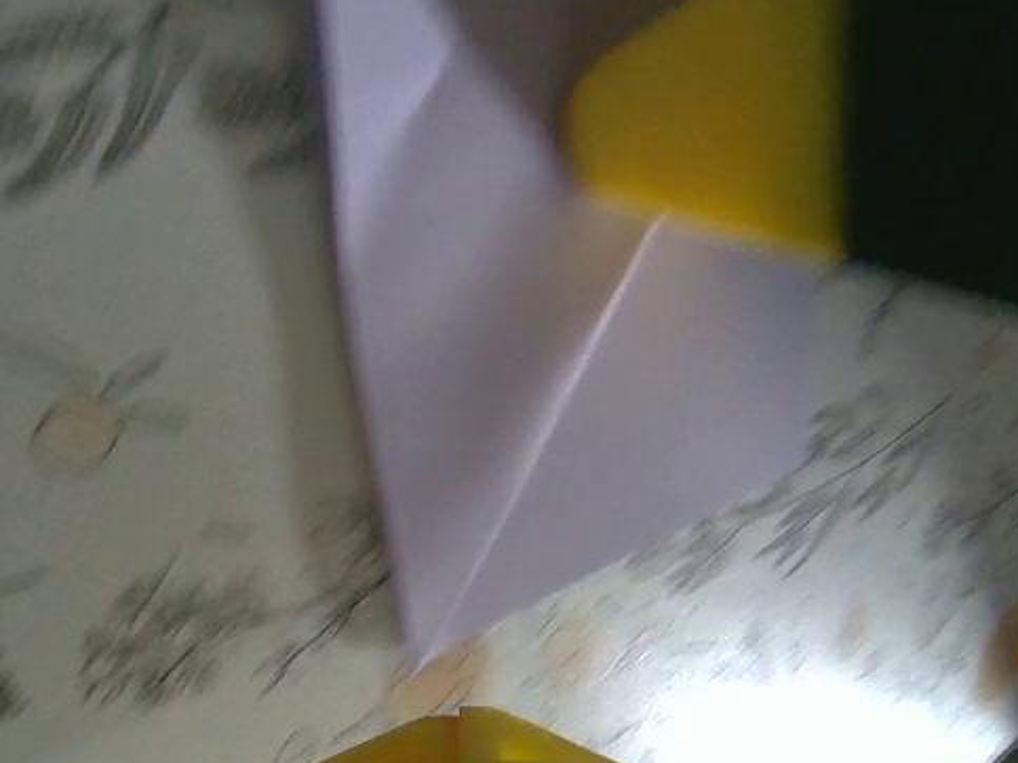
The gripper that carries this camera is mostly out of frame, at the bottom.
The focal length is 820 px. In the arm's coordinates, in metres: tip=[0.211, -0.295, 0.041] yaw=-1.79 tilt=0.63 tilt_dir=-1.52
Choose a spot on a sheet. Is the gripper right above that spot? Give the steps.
Sheet: pixel (544, 367)
Where the gripper would land: (342, 649)
Error right in the picture ≈ 0.035 m
Error up in the picture ≈ 0.036 m
Picture right, in the arm's axes = (cos(yaw), sin(yaw)) = (cos(-1.79), sin(-1.79)) = (-0.217, -0.976)
Picture up, in the arm's axes = (-sin(yaw), cos(yaw)) = (0.976, -0.217)
Move = error right · picture right + error up · picture up = 0.035 · (-0.217, -0.976) + 0.036 · (0.976, -0.217) = (0.028, -0.042) m
Target = tip + move = (0.211, -0.295) + (0.028, -0.042) = (0.239, -0.337) m
Length of the move = √(0.028² + (-0.042)²) = 0.050 m
Lined up (within 0.02 m)? 0.050 ≥ 0.02, so no
